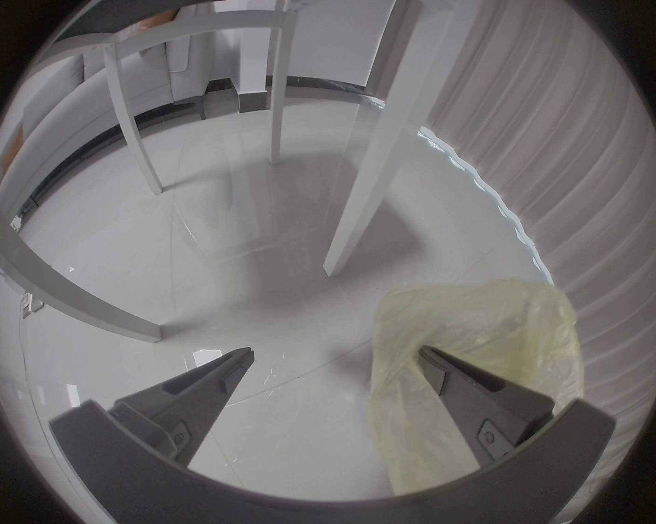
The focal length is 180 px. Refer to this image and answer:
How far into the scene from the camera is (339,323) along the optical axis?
0.943ft

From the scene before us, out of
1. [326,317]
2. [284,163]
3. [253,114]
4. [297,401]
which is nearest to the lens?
[297,401]

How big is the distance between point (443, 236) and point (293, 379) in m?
0.522

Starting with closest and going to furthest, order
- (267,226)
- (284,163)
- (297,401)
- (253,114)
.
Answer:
(297,401)
(267,226)
(284,163)
(253,114)

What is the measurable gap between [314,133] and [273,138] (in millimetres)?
318

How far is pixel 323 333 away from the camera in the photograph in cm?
27.4

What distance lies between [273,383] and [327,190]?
0.432 m

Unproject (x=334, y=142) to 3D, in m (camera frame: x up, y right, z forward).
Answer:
(0.465, 0.023, 0.598)

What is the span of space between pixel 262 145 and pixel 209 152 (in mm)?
176

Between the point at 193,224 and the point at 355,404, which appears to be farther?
the point at 193,224

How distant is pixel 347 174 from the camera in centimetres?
49.9

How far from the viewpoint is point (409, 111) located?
0.094m

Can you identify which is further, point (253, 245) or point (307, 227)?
point (307, 227)

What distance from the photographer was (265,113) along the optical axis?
2.161 ft

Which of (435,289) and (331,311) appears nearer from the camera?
(331,311)

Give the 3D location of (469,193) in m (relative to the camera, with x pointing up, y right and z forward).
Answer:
(0.352, 0.705, 0.704)

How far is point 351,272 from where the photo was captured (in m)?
0.340

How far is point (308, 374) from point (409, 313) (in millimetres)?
218

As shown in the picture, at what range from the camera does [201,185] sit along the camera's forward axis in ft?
1.213

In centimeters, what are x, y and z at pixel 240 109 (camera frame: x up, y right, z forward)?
(72.6, -41.6, 61.2)

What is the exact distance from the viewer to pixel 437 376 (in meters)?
0.064

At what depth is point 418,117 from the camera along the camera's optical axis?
0.327 ft

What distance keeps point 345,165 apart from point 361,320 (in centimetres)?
47.4
